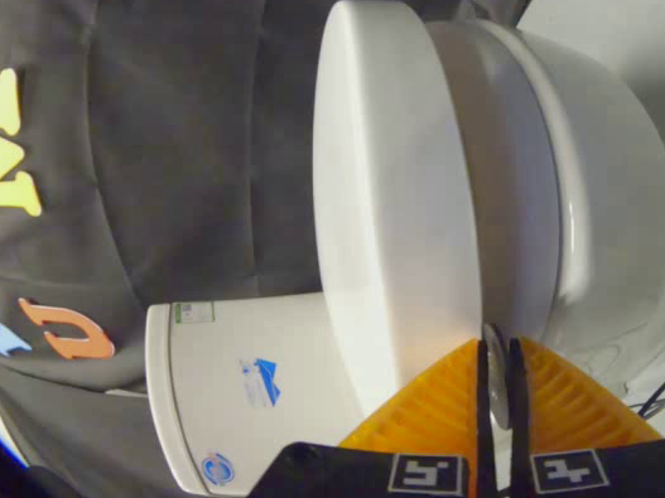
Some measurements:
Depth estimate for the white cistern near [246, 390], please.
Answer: ~51 centimeters
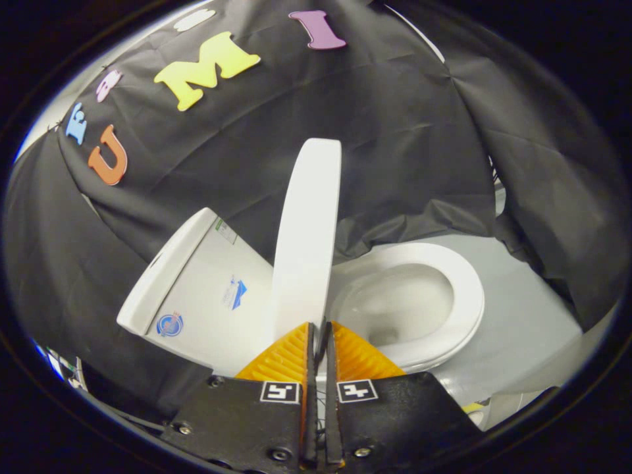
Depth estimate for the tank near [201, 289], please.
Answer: ~35 centimeters
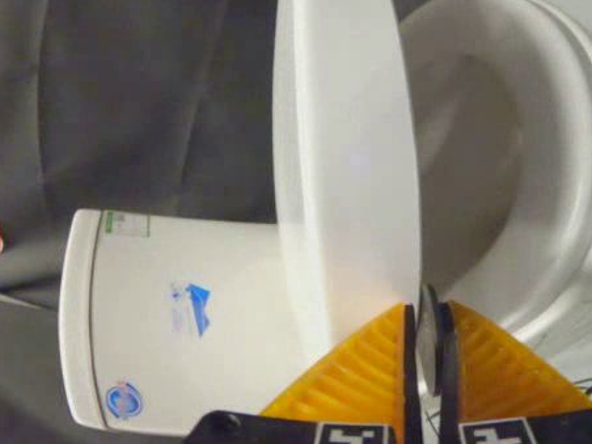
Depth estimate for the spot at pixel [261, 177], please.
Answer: ~120 centimeters
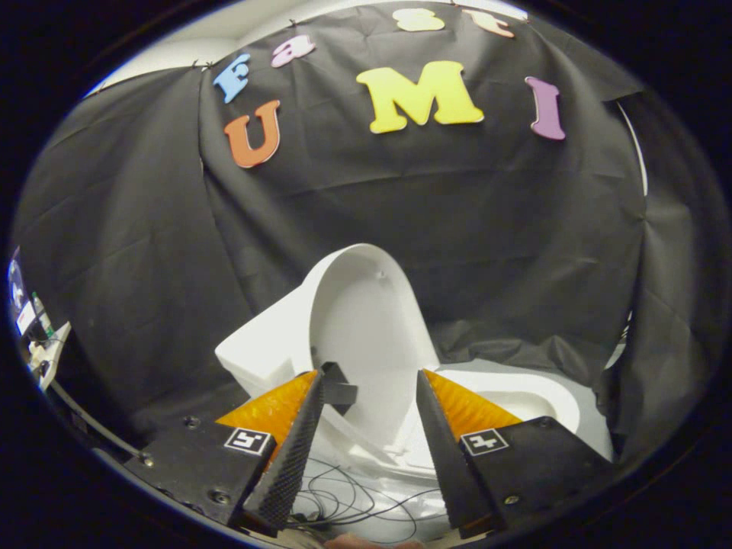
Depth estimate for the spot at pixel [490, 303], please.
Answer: ~86 centimeters
